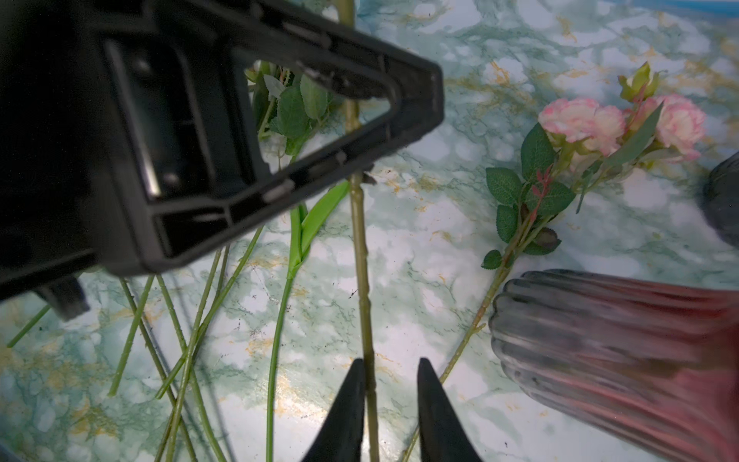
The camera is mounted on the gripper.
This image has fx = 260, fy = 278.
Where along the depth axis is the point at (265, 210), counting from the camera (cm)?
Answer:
That's 6.7 cm.
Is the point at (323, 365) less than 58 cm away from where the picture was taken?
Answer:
yes
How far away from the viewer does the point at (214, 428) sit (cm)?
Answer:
Approximately 25.1 cm.
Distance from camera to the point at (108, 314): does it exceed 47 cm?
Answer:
no
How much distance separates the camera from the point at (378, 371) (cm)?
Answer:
That's 25.0 cm.
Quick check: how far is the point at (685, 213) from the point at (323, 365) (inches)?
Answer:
Around 15.4 in, point to point.
